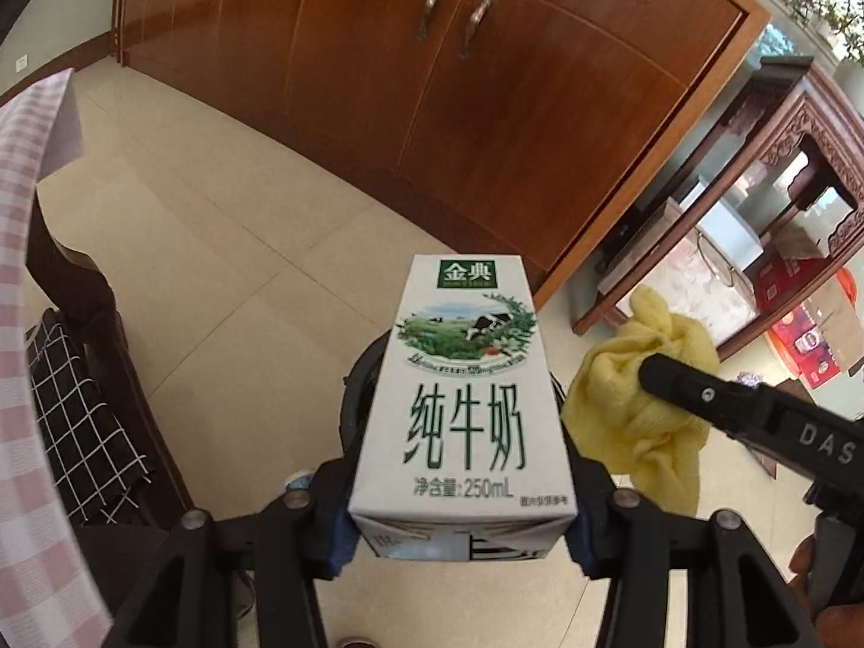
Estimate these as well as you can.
> What width must the gripper clear to close on the white box? (in inches)
My estimate is 2.0 in.
> Along the viewing direction, how far away is the white box? (in inches)
It's about 3.3 in away.
